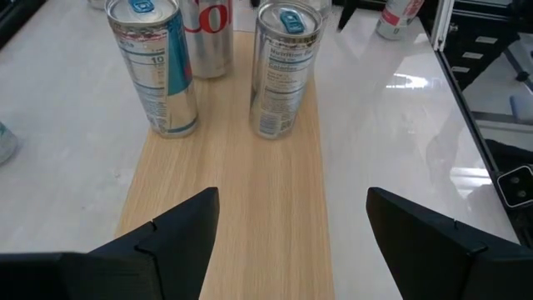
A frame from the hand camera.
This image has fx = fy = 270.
Quick one: gripper-relative move to the slim can seen at 208,13, all three components? Give it in centimeters.
7.5 to the left, 9.7 up and 22.3 forward
